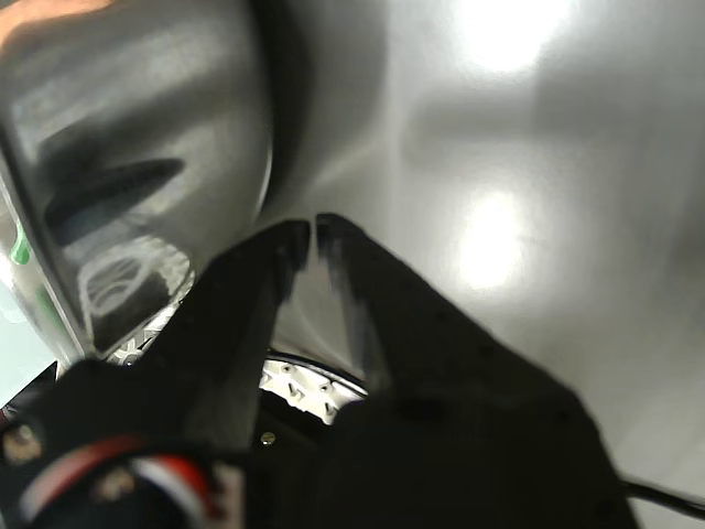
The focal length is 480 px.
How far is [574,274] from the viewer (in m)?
0.130

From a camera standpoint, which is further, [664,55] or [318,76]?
[318,76]

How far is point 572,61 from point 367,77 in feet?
0.207

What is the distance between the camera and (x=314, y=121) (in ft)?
0.515

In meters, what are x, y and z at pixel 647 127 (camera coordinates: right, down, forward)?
(0.075, -0.035, 0.092)

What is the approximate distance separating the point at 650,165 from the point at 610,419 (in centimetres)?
10.2

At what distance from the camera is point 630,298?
0.397 ft

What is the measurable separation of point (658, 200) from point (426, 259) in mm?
84

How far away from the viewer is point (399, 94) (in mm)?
131

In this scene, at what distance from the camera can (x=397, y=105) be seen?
13.4cm

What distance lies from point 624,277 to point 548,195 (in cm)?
3.4

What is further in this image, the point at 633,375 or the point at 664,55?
the point at 633,375

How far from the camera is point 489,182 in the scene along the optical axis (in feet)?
0.429

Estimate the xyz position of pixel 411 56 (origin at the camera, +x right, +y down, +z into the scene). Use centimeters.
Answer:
(2.0, -5.9, 12.1)

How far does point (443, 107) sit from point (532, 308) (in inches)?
2.80

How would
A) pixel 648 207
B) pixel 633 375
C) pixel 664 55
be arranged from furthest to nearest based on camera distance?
pixel 633 375 > pixel 648 207 > pixel 664 55

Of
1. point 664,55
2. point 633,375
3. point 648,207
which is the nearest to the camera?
point 664,55

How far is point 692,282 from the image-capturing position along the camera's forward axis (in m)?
0.104

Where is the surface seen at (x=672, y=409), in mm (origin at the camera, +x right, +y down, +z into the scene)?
(120, 52, 129)

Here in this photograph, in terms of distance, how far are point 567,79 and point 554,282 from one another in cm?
6.4

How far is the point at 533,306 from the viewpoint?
14.6cm

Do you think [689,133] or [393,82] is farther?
[393,82]

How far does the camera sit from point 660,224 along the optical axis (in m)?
0.103
